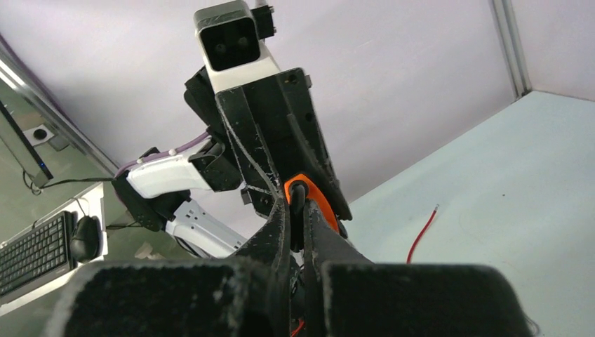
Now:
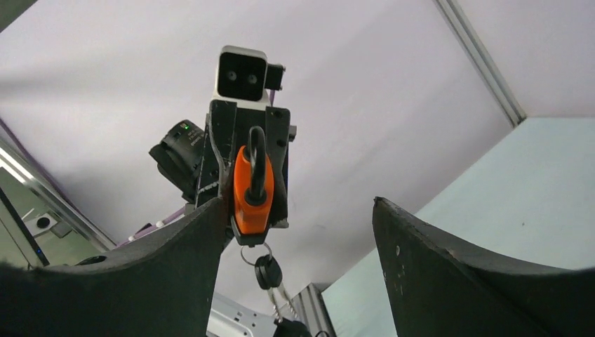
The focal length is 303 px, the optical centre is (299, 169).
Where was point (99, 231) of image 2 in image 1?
[96, 147]
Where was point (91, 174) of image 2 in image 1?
[89, 90]
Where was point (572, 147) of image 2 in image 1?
[567, 129]
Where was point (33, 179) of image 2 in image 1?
[25, 86]
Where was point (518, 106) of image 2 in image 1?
[527, 77]
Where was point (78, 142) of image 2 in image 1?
[75, 54]
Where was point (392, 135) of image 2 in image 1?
[399, 89]
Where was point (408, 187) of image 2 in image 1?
[404, 142]
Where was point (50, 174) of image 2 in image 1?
[43, 84]
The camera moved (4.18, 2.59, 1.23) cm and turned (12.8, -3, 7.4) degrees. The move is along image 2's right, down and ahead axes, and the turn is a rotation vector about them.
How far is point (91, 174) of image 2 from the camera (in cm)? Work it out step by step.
Match in image 1: (89, 90)
Lens distortion: small
Corrected for the turn = (89, 90) rotated by (-12.8, 3, -7.4) degrees = (112, 186)
Disparity in x = 112 - 91 = 21 px
Pixels from centre = 112 - 299 = -187 px
Depth = (focal length × move right - pixels from centre × move ahead) / disparity = (303 × 4.18 - (-187) × 1.23) / 21 = (1266.54 - (-230.01)) / 21 = 1496.55 / 21 = 71.3 cm
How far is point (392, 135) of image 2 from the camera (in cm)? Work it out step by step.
Match in image 1: (399, 89)
Lens distortion: small
Corrected for the turn = (399, 89) rotated by (-12.8, 3, -7.4) degrees = (406, 145)
Disparity in x = 406 - 392 = 14 px
Pixels from centre = 406 - 299 = 107 px
Depth = (focal length × move right - pixels from centre × move ahead) / disparity = (303 × 4.18 - 107 × 1.23) / 14 = (1266.54 - 131.61) / 14 = 1134.93 / 14 = 81.1 cm
